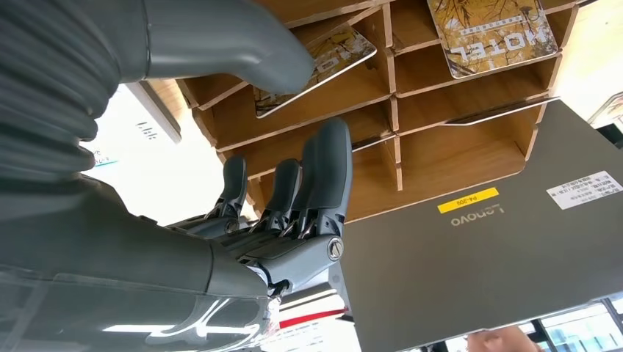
Q: Need depth of the spot at (197, 210) from the camera. Measure in meters.
A: 0.458 meters.
Q: Which is further off, the spot at (383, 174) or the spot at (603, 162)?
A: The spot at (603, 162).
Q: Estimate the distance between the camera and the spot at (394, 333). Measure in meters.
A: 0.332 meters.
Q: If you stretched a string from the spot at (516, 261) straight to the spot at (383, 174), how long would it be in meters?
A: 0.208 meters.
Q: Estimate the camera's range to the spot at (516, 261). Measure in meters.
A: 0.328 meters.
Q: Give the depth of the spot at (605, 216) relative to the camera. Measure in meters.
A: 0.321 meters.
Q: Give the depth of the spot at (425, 312) relative to the camera. Measure in meters.
A: 0.333 meters.
Q: Between the spot at (197, 210) and the spot at (605, 216), how far is it in meters?
A: 0.485 meters.
